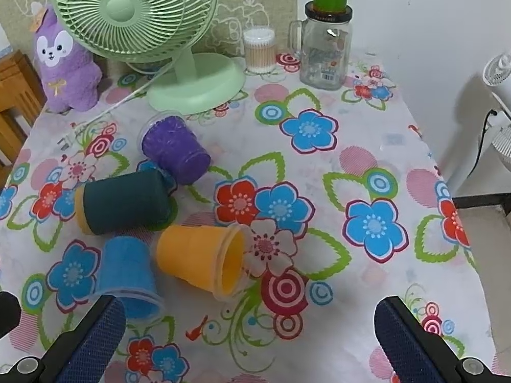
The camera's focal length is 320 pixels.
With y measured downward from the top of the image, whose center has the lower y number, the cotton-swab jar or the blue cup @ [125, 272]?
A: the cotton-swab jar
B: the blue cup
A
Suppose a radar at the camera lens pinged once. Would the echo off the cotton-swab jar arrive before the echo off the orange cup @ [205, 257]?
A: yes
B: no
B
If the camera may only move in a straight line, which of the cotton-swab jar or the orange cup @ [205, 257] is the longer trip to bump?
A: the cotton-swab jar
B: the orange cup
A
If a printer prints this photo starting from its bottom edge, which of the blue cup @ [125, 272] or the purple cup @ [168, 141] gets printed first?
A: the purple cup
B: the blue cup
B
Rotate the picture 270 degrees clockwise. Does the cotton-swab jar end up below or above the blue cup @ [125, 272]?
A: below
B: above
B
